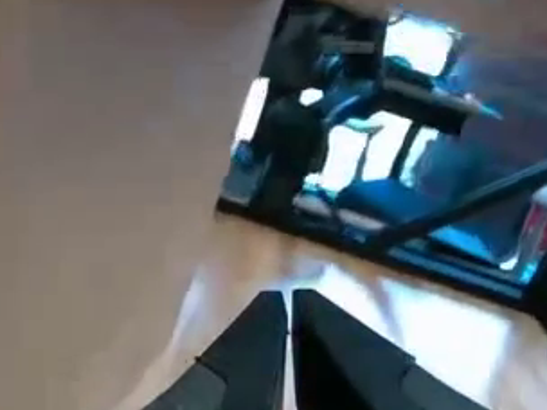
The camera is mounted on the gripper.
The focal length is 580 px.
[request] Can you tell how far the surface at (366, 49) is from the camera, in cm? Number only.
[reply] 55.5
[request] I want the one farther from the camera, the surface at (393, 360) or the surface at (321, 303).
[reply] surface at (321, 303)
[request] What's the depth of the surface at (292, 133) in this frame, in cm? Number only.
[reply] 70.4
[request] The surface at (358, 349) — depth, in cm? Number only.
[reply] 7.8
